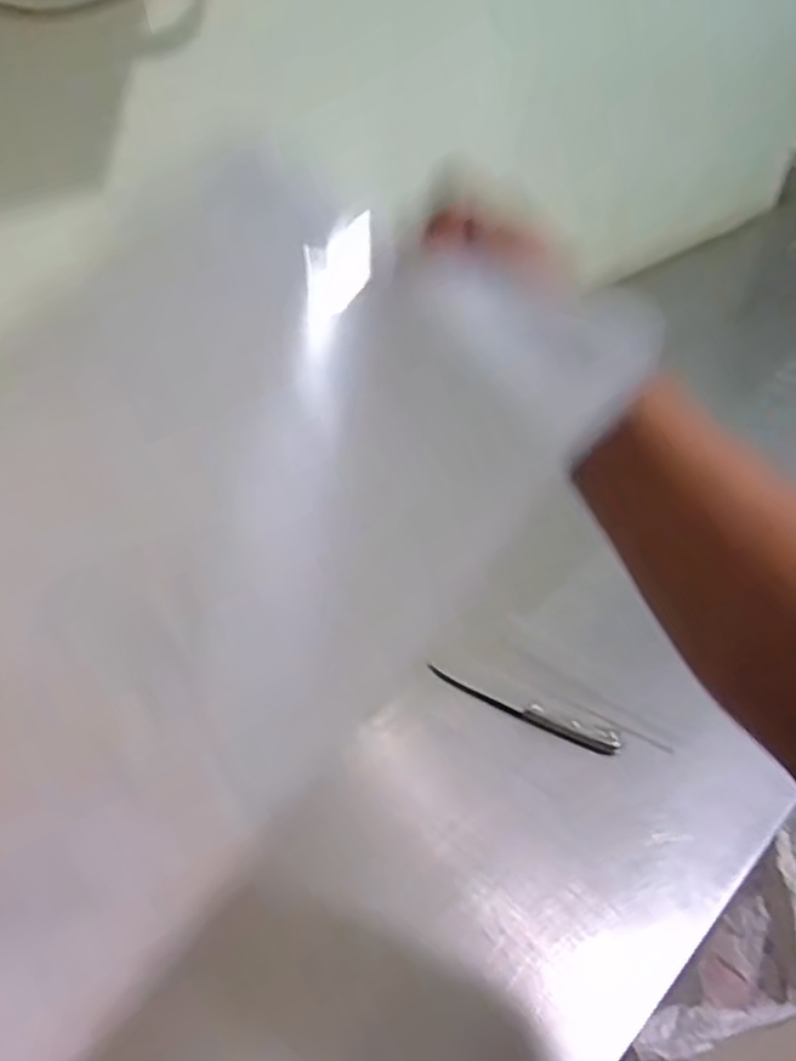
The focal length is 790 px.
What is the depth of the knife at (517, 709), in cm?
78.2
